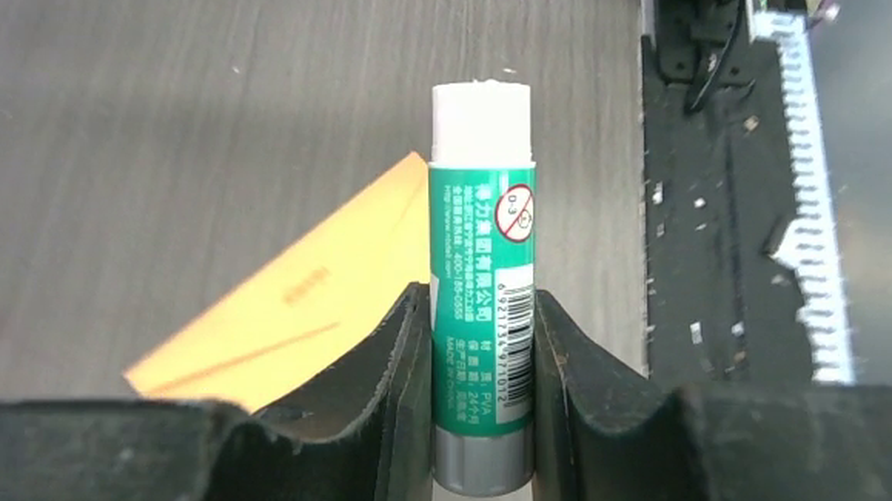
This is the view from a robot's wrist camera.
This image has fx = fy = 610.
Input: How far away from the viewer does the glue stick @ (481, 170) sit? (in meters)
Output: 0.102 meters.
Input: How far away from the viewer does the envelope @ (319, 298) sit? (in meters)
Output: 0.369 meters.
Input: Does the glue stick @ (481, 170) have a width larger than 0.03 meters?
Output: No.
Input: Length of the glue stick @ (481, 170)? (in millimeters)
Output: 74 millimeters.
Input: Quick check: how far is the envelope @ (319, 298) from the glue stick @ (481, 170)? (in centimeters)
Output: 29.3 centimeters.
